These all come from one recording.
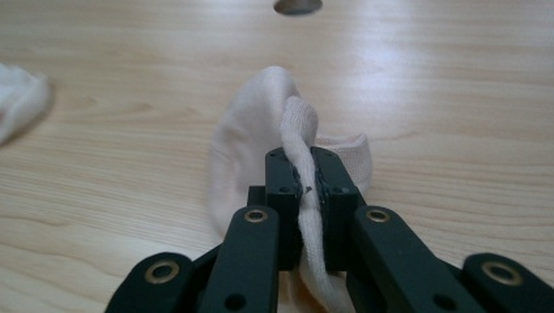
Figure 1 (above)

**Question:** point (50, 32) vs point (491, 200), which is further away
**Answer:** Point (50, 32)

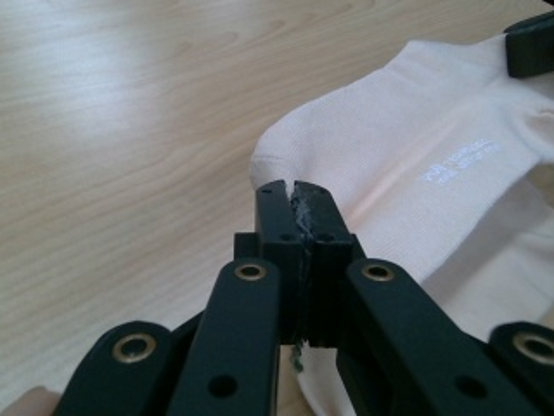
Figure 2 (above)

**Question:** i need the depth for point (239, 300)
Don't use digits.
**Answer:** Sixty-seven millimetres

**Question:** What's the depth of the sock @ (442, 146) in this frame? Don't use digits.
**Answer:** One hundred fifty-seven millimetres

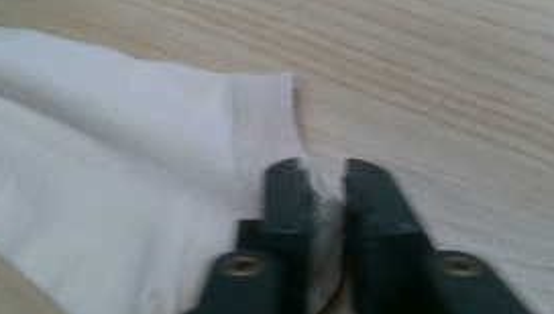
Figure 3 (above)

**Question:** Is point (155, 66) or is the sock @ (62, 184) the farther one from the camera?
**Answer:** Point (155, 66)

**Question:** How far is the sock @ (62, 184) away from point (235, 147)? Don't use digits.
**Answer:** Fifty-two millimetres

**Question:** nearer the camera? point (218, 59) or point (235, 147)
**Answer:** Point (235, 147)

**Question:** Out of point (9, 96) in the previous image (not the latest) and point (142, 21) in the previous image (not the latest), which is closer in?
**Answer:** Point (9, 96) in the previous image (not the latest)

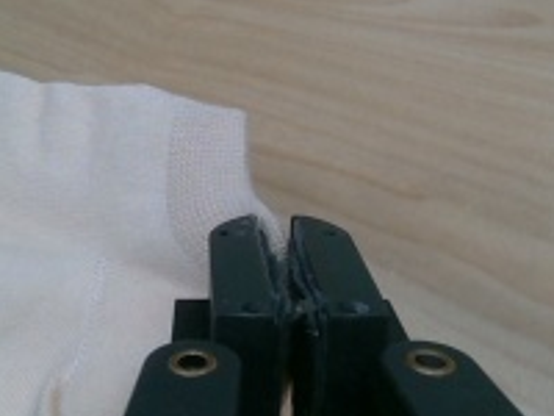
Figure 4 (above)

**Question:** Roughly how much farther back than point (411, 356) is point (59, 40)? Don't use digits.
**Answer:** Two hundred six millimetres

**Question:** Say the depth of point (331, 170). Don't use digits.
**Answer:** Two hundred eight millimetres

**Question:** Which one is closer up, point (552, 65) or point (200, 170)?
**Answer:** Point (200, 170)

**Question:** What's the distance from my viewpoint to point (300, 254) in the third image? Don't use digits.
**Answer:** Seventy-four millimetres

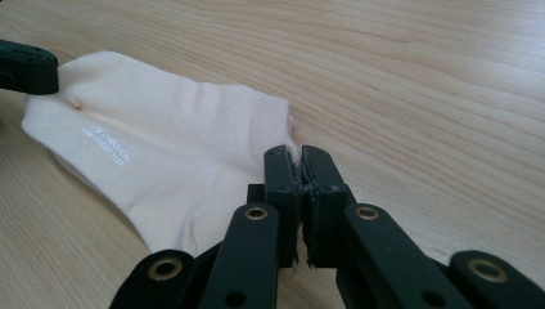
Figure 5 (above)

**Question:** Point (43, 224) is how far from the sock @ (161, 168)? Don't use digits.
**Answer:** Ninety-nine millimetres

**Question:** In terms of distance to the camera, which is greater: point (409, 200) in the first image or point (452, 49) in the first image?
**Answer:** Point (452, 49) in the first image

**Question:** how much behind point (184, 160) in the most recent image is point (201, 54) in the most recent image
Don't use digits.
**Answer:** Eighty-four millimetres

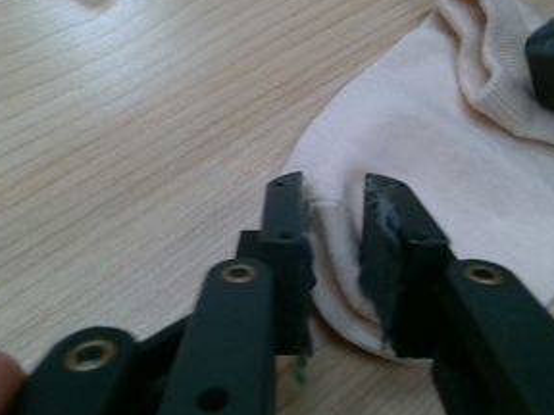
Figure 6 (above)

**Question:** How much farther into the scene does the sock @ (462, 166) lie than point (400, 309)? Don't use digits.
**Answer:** Thirty-four millimetres

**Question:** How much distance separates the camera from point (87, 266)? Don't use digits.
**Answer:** One hundred eight millimetres

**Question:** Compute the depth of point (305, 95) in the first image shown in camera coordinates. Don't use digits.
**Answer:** Two hundred one millimetres

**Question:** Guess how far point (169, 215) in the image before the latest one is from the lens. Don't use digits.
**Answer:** One hundred six millimetres

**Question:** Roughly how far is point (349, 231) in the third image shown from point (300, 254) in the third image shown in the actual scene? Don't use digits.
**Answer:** Fifteen millimetres

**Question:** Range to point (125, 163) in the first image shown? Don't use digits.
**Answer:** One hundred seventy-seven millimetres

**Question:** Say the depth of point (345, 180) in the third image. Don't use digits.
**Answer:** Ninety-three millimetres

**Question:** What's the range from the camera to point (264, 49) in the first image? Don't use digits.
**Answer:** Two hundred forty-two millimetres

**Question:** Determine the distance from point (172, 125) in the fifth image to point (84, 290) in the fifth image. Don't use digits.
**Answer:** Ninety-one millimetres

